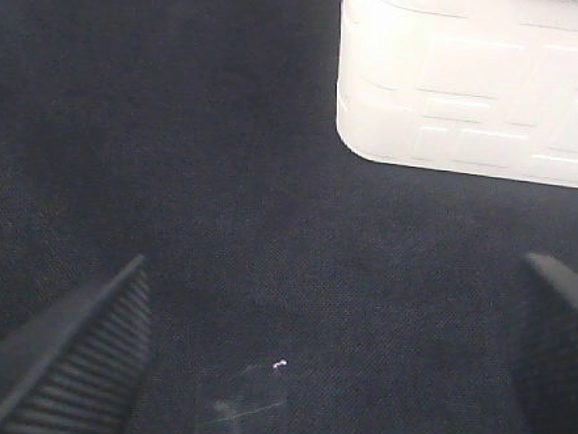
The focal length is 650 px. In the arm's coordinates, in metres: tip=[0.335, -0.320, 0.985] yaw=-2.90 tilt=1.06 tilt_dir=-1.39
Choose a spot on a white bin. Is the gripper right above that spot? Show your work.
White bin: at (501, 102)
Going straight down, the gripper lands: below the image
Offset right in the image: about 0.120 m
Offset up in the image: about 0.196 m
Image right, in the arm's axes = (cos(yaw), sin(yaw)) = (cos(-2.90), sin(-2.90)) = (-0.971, -0.239)
Image up, in the arm's axes = (-sin(yaw), cos(yaw)) = (0.239, -0.971)
Move = offset right * image right + offset up * image up = 0.120 * (-0.971, -0.239) + 0.196 * (0.239, -0.971) = (-0.070, -0.219) m
New position = tip + move = (0.335, -0.320) + (-0.070, -0.219) = (0.265, -0.539) m
Length of the move = sqrt((-0.070)^2 + (-0.219)^2) = 0.230 m
Lined up (within 0.02 m)? 0.230 >= 0.02, so no
